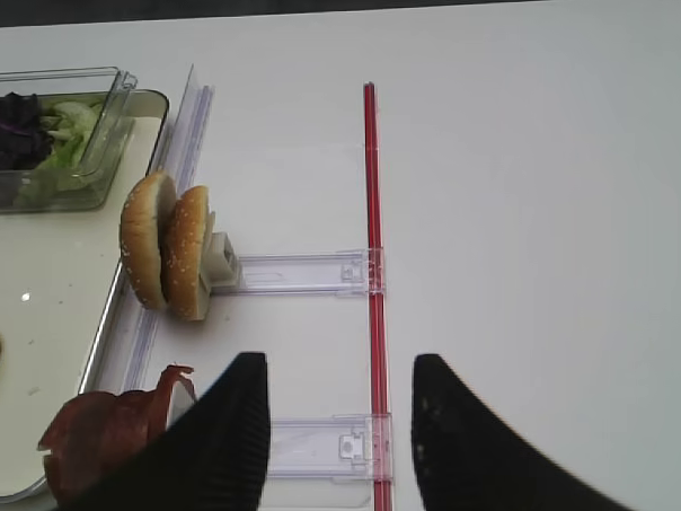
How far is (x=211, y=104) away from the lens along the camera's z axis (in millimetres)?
544

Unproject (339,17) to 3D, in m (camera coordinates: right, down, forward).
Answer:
(-0.001, -0.272, 0.626)

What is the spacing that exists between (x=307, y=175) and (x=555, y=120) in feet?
0.763

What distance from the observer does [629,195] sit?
1.456ft

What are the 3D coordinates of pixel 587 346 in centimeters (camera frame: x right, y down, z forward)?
(16.4, 6.0, 36.9)

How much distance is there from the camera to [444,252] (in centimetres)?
42.1

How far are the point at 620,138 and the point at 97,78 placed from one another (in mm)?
473

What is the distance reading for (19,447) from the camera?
349mm

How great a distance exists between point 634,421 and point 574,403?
0.035 m

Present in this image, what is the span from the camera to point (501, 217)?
0.439 metres

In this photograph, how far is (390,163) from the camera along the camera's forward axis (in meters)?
0.482

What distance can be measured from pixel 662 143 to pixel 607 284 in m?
0.166

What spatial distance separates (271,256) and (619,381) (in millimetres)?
255

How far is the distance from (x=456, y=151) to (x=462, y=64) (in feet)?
0.424

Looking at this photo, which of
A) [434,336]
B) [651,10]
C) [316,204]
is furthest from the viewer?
[651,10]

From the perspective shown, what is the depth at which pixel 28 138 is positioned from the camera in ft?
1.615

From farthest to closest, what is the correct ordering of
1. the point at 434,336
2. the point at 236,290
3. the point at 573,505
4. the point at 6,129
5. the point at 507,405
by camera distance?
the point at 6,129 → the point at 236,290 → the point at 434,336 → the point at 507,405 → the point at 573,505

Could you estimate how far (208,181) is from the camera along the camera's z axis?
481mm

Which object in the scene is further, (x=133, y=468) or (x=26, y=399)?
(x=26, y=399)

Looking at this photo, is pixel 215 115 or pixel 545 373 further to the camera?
pixel 215 115

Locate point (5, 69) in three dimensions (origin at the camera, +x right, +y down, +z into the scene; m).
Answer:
(-0.365, -0.203, 0.600)

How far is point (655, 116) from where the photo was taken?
0.497 m
